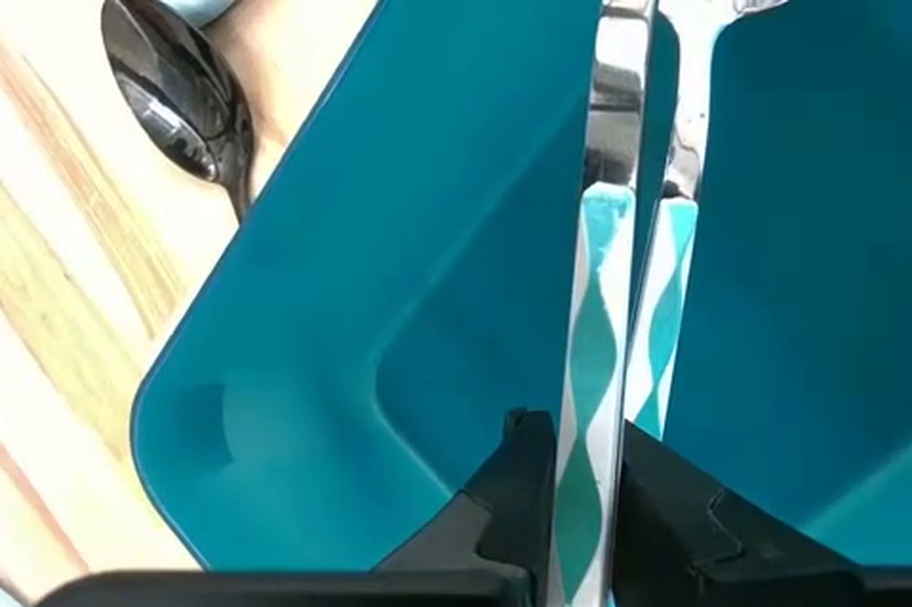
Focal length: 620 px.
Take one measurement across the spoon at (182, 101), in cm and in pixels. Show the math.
Actual size ≈ 3.0 cm
Opposite edges: (147, 130), (227, 66)
Size in the image = √((227 − 147)² + (130 − 66)²) = 102 px
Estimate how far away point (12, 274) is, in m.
0.234
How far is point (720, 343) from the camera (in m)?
0.141
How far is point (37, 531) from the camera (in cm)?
24.9
